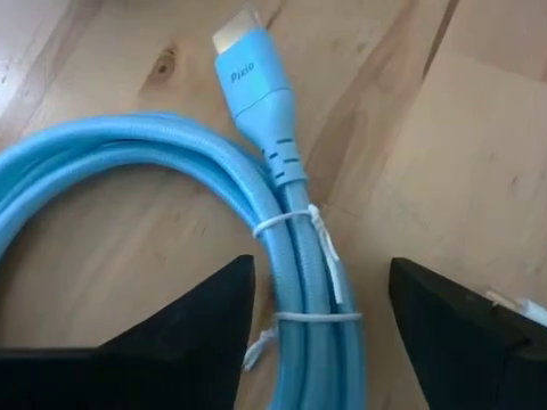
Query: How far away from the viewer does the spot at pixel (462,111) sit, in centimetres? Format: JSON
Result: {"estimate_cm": 10.5}
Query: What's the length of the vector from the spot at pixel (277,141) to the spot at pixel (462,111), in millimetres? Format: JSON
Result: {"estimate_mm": 56}
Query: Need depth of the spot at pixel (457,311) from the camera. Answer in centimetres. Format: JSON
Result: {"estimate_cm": 7.0}
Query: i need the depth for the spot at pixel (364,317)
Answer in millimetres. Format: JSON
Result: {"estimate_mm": 101}
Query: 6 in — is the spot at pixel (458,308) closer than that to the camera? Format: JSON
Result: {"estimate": true}
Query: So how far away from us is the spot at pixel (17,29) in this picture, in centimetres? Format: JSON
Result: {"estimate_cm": 13.3}
